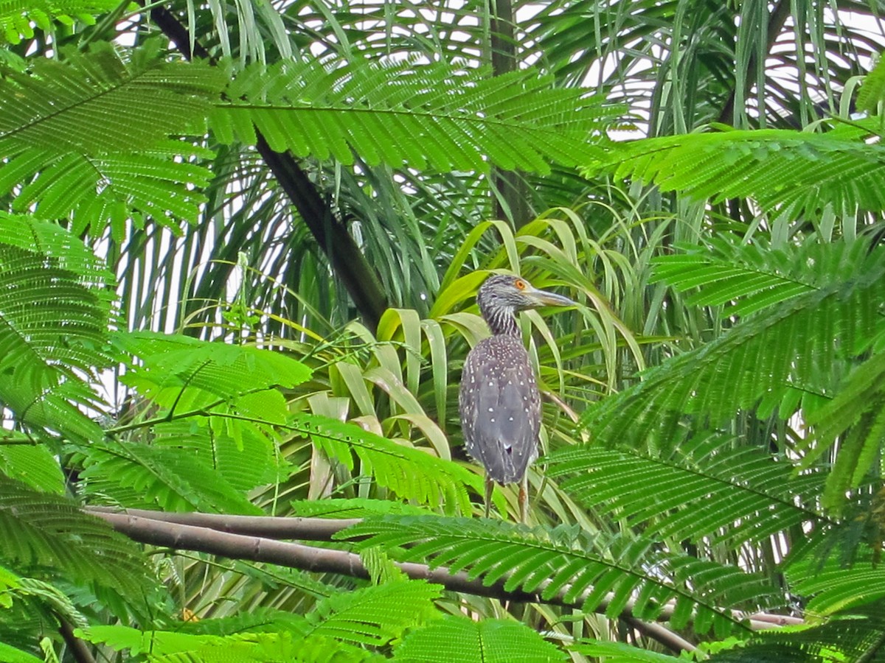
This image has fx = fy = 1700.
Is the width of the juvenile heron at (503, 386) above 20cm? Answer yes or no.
No.
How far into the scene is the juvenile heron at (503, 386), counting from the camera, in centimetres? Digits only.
353.7
